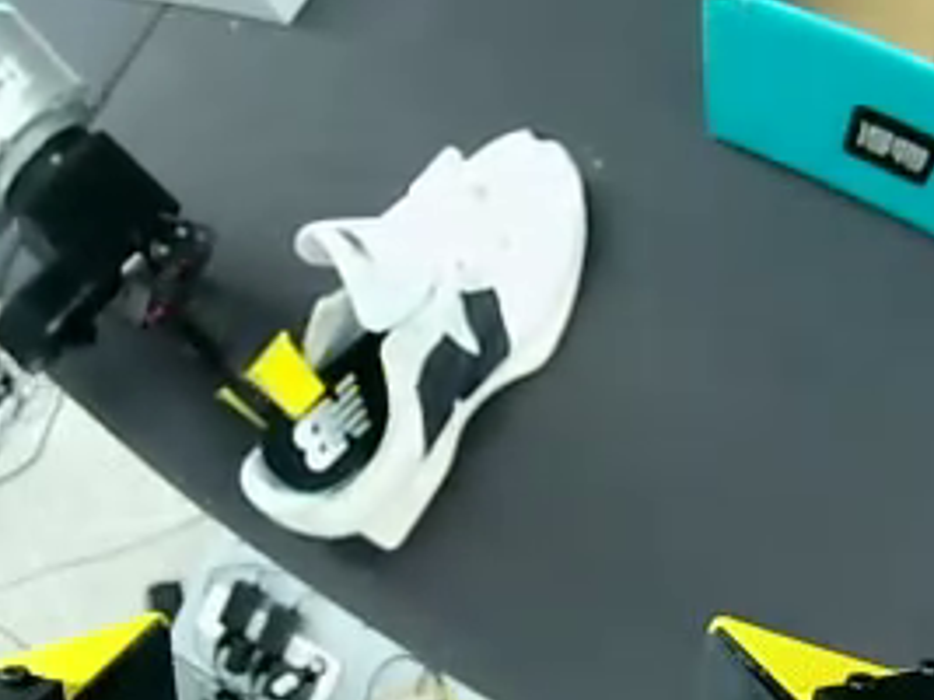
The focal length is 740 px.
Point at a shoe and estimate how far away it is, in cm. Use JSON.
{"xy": [439, 299], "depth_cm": 40.6}
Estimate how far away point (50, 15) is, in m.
0.783
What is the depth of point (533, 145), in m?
0.452
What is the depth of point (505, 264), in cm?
43.5
